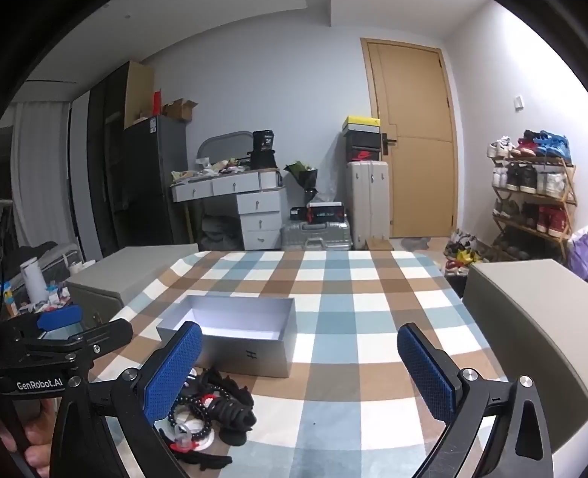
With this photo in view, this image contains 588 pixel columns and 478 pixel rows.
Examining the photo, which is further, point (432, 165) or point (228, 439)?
point (432, 165)

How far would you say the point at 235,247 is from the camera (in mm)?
1980

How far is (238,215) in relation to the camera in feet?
7.163

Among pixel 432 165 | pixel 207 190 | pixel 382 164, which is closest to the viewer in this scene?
pixel 382 164

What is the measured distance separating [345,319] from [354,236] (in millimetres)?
1389

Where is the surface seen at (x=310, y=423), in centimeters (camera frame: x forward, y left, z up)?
(18.2, -1.5, -18.7)

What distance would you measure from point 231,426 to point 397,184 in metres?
2.259

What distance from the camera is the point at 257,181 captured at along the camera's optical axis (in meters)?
1.704

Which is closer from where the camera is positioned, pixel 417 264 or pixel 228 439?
pixel 228 439

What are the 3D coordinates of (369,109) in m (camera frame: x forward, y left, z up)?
(1.860, -0.688, 1.230)

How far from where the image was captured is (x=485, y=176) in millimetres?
1507

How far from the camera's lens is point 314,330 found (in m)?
0.340

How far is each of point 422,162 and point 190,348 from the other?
2385 millimetres

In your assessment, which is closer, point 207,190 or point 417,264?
point 417,264

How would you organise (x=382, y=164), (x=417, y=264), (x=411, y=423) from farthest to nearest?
(x=382, y=164) > (x=417, y=264) > (x=411, y=423)

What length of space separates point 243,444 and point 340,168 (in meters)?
2.142

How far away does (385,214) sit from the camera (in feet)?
5.342

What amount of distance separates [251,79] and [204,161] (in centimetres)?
97.9

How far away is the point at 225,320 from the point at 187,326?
0.895 ft

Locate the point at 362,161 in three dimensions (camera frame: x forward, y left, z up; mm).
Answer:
(1557, -482, 560)

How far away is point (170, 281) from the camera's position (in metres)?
0.544

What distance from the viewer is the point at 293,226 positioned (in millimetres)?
1548

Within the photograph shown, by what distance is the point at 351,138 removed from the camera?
5.339 feet
